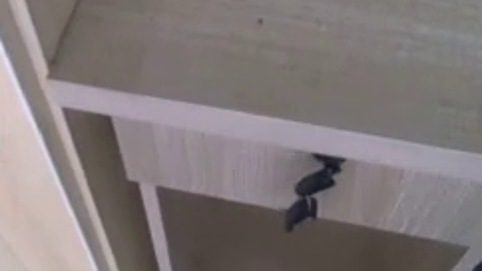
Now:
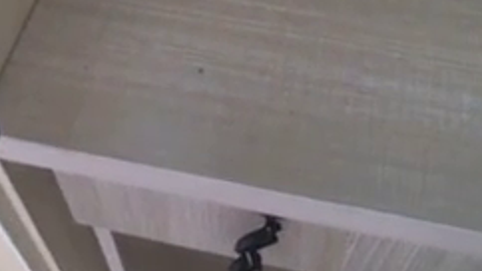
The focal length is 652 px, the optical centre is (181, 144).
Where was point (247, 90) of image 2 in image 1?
[306, 39]
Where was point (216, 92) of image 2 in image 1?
[275, 41]
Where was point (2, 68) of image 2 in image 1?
[69, 21]
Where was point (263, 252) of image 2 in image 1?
[319, 196]
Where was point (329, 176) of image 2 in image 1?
[390, 115]
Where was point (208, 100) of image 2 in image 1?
[268, 48]
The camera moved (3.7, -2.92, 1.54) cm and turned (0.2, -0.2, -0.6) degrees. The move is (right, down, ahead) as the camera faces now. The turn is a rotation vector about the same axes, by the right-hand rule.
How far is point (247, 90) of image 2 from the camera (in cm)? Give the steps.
In image 1: (306, 39)
Lens distortion: small
With the camera's turn undone = (306, 39) rotated by (-0.2, 0.2, 0.6) degrees = (309, 43)
Parallax in x = 309 - 247 = 62 px
Pixels from centre = 309 - 181 = 128 px
Depth = (focal length * move right - pixels from centre * move ahead) / parallax = (652 * 3.7 - 128 * 1.54) / 62 = (2412.4 - 197.12) / 62 = 2215.28 / 62 = 35.7 cm
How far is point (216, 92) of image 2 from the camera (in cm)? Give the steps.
In image 1: (275, 41)
Lens distortion: small
With the camera's turn undone = (275, 41) rotated by (-0.2, 0.2, 0.6) degrees = (278, 44)
Parallax in x = 278 - 216 = 62 px
Pixels from centre = 278 - 181 = 97 px
Depth = (focal length * move right - pixels from centre * move ahead) / parallax = (652 * 3.7 - 97 * 1.54) / 62 = (2412.4 - 149.38) / 62 = 2263.02 / 62 = 36.5 cm
